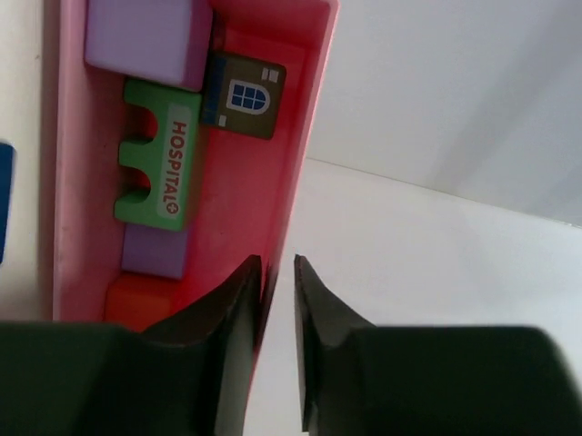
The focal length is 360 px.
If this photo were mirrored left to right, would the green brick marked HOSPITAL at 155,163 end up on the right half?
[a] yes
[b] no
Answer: a
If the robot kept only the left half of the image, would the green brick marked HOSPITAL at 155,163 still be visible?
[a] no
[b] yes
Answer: b
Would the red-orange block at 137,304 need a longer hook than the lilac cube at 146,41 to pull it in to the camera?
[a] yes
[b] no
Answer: a
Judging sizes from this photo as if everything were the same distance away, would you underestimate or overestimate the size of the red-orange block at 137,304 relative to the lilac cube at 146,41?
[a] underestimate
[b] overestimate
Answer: a
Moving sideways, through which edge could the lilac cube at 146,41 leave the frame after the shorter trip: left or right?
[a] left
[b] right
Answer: a
